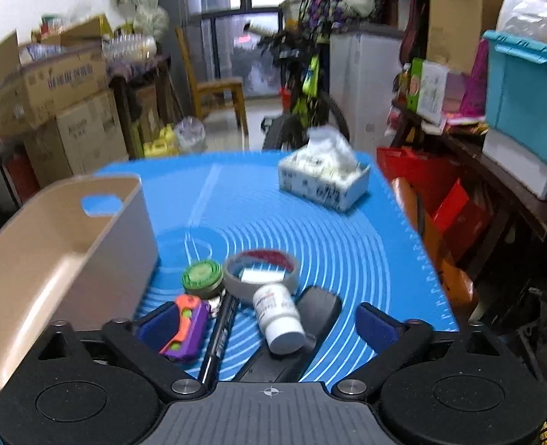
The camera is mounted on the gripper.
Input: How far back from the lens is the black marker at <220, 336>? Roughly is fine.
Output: About 25 cm from the camera.
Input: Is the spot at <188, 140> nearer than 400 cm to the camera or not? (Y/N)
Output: Y
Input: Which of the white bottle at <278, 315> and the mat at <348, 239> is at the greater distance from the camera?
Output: The mat, by depth.
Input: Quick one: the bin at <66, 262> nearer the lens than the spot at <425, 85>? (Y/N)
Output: Y
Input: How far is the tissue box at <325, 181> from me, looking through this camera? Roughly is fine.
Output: It's about 42 cm away.
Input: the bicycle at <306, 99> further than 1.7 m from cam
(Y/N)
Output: N
